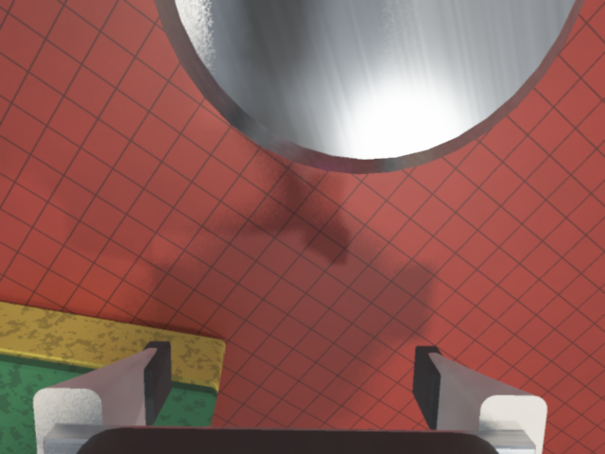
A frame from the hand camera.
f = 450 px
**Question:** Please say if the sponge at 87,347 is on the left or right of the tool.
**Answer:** Left.

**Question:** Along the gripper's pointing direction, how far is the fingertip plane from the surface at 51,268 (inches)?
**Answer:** About 2.4 inches.

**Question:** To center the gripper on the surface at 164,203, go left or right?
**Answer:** Left.

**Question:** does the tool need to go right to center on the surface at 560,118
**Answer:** Yes.

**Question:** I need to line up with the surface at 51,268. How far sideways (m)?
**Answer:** Left 0.110 meters.

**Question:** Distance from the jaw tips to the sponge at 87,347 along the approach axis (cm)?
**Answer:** About 4.6 centimeters.

